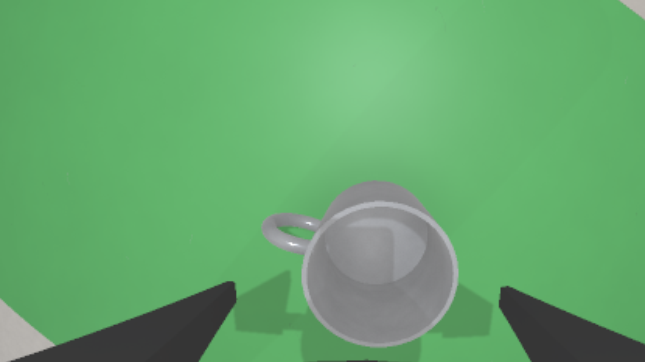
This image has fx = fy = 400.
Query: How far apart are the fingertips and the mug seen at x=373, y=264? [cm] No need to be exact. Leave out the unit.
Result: 18
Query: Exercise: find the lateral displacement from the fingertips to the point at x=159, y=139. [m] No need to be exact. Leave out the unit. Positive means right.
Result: -0.19
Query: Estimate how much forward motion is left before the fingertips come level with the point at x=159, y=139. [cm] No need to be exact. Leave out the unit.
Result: 18
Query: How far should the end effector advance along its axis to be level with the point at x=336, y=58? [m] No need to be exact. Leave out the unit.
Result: 0.18
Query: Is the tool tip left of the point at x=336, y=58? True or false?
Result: false
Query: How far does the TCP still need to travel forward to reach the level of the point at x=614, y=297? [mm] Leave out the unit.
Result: 183
